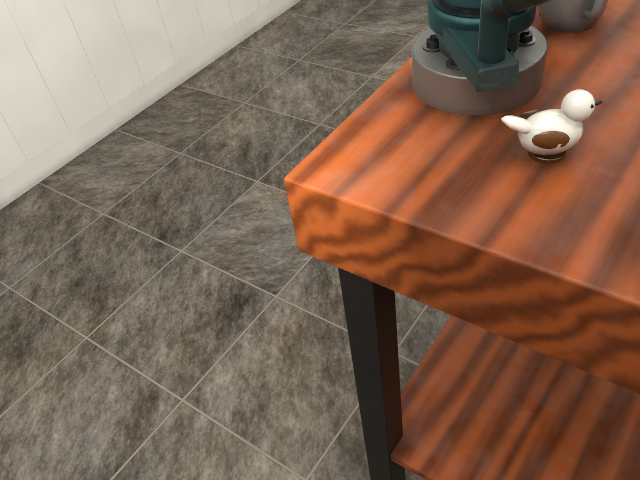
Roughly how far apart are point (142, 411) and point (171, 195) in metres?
0.882

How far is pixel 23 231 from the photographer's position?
2134 mm

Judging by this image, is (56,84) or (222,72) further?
(222,72)

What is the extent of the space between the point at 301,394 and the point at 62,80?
1.573m

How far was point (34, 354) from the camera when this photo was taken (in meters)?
1.722

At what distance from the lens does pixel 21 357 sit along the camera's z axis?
172.0 cm

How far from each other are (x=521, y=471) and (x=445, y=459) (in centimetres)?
12.1

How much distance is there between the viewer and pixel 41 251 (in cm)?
204.4

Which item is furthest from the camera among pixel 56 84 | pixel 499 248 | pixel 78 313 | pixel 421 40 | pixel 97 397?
pixel 56 84

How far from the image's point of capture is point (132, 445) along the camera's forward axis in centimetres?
147.5

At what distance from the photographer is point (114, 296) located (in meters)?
1.847

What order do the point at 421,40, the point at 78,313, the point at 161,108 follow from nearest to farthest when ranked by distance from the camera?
the point at 421,40 → the point at 78,313 → the point at 161,108

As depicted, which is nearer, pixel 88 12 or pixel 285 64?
pixel 88 12

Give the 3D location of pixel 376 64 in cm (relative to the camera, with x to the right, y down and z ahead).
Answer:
(25.4, -78.8, 267.3)

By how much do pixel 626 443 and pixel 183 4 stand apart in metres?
2.422

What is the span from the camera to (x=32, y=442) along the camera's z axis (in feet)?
4.974

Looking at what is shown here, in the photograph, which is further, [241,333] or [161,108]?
[161,108]

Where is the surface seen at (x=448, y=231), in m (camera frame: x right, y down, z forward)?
(0.114, -0.008, 0.530)

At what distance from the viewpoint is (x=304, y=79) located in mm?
2658

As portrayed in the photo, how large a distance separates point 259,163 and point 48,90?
2.764ft

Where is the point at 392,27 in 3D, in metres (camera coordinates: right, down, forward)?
(0.354, -1.039, 2.912)

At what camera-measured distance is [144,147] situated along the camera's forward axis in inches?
95.54

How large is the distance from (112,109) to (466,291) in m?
2.276
